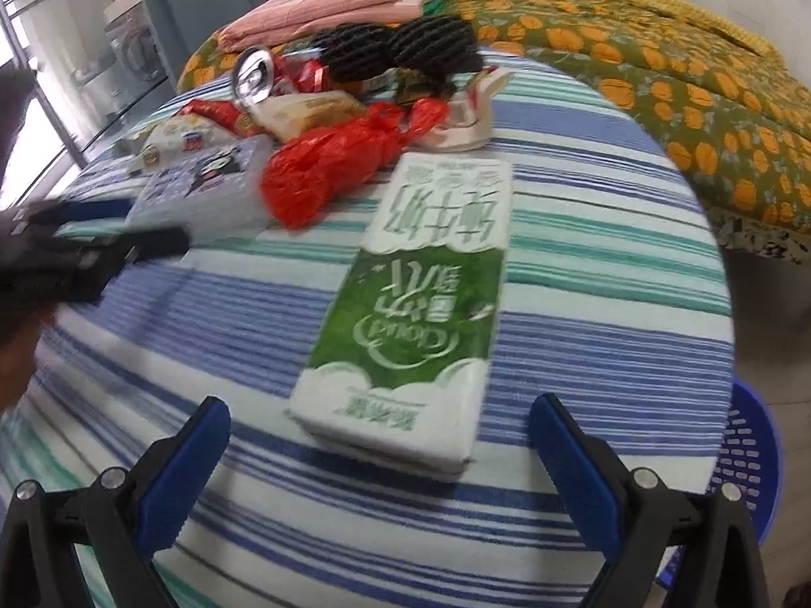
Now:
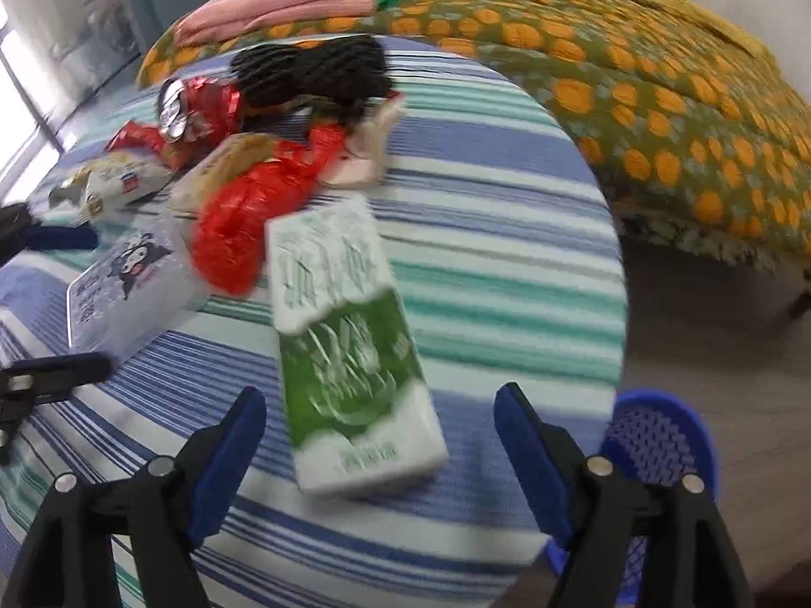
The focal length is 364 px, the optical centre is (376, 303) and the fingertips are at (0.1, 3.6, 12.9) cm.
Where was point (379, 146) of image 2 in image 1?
[484, 112]
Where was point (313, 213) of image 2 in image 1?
[452, 161]
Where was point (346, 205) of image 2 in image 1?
[487, 161]
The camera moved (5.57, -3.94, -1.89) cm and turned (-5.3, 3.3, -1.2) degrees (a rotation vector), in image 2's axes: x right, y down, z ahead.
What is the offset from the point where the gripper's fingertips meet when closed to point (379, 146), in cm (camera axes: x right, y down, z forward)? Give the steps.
In image 1: (484, 112)
Lens distortion: too large to triangulate
Depth by eye: about 19.5 cm
Right of the camera: about 0.2 cm
Down from the camera: about -9.0 cm
Offset = (right, down, depth) - fingertips = (0.2, -9.0, 19.5) - (0.1, 3.6, 12.9) = (0.1, -12.6, 6.6) cm
Between the fingers? no
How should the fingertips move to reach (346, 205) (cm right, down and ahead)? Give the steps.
In image 1: (487, 161)
Lens distortion: too large to triangulate
Depth by eye: about 15.7 cm
Right of the camera = (x - centre x) * depth / focal length = (346 - 376) * 15.7 / 364 = -1.3 cm
Down from the camera = (y - centre y) * depth / focal length = (205 - 303) * 15.7 / 364 = -4.2 cm
Offset = (right, down, depth) - fingertips = (-1.3, -4.2, 15.7) - (0.1, 3.6, 12.9) = (-1.4, -7.8, 2.8) cm
Between the fingers? no
